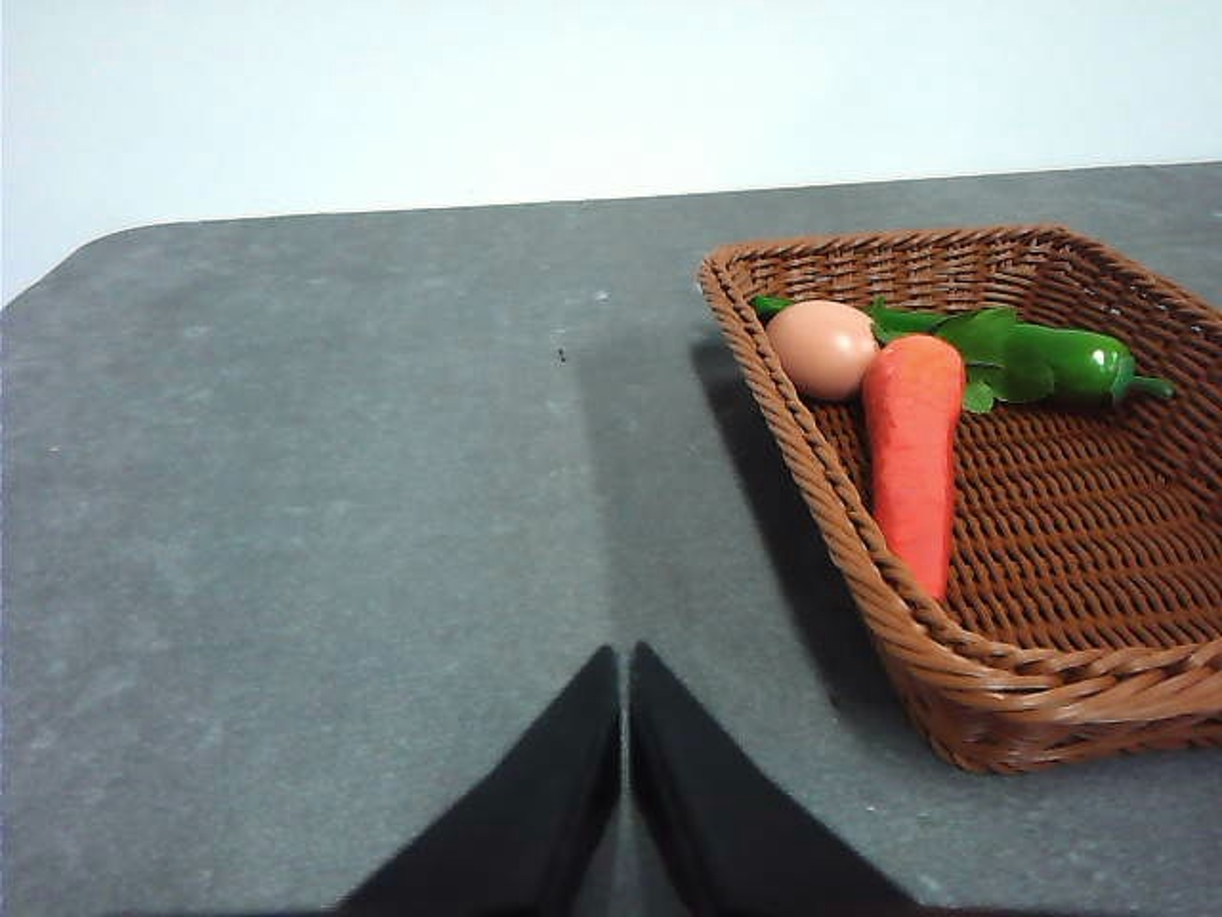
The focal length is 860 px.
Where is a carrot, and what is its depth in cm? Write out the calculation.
Location: (915, 461)
Opposite edges: (870, 462), (954, 469)
Size in the image = sqrt((954 - 870)^2 + (469 - 462)^2) = 84 px
True size ≈ 2.9 cm
Depth = focal length * true size / size in the image = 860 * 2.9 / 84 = 29.7 cm
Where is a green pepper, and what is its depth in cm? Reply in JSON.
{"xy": [1041, 362], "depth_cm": 37.0}
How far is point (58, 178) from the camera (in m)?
0.655
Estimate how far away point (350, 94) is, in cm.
64.8
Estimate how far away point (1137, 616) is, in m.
0.279
